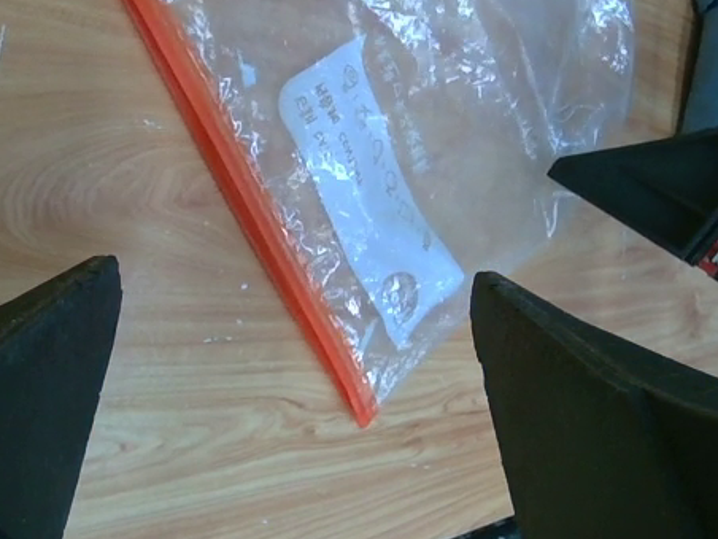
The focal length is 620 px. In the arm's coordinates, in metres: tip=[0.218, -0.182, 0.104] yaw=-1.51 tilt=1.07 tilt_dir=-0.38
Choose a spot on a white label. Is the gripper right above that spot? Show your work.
White label: at (401, 261)
Where the gripper would land: (136, 260)
Error right in the image ~ 0.137 m
Error up in the image ~ -0.001 m
Image right, in the arm's axes = (cos(yaw), sin(yaw)) = (cos(-1.51), sin(-1.51)) = (0.061, -0.998)
Image up, in the arm's axes = (-sin(yaw), cos(yaw)) = (0.998, 0.061)
Move = error right * image right + error up * image up = 0.137 * (0.061, -0.998) + (-0.001) * (0.998, 0.061) = (0.007, -0.137) m
Goal = tip + move = (0.218, -0.182) + (0.007, -0.137) = (0.225, -0.319) m
Distance to move = sqrt(0.007**2 + (-0.137)**2) = 0.137 m
Lined up (within 0.02 m)? 0.137 >= 0.02, so no
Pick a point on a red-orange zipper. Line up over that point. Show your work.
Red-orange zipper: at (178, 64)
Where the gripper would land: (136, 260)
Error right in the image ~ 0.010 m
Error up in the image ~ 0.073 m
Image right, in the arm's axes = (cos(yaw), sin(yaw)) = (cos(-1.51), sin(-1.51)) = (0.061, -0.998)
Image up, in the arm's axes = (-sin(yaw), cos(yaw)) = (0.998, 0.061)
Move = error right * image right + error up * image up = 0.010 * (0.061, -0.998) + 0.073 * (0.998, 0.061) = (0.073, -0.006) m
Goal = tip + move = (0.218, -0.182) + (0.073, -0.006) = (0.291, -0.188) m
Distance to move = sqrt(0.073**2 + (-0.006)**2) = 0.073 m
Already lined up (within 0.02 m)? 0.073 >= 0.02, so no
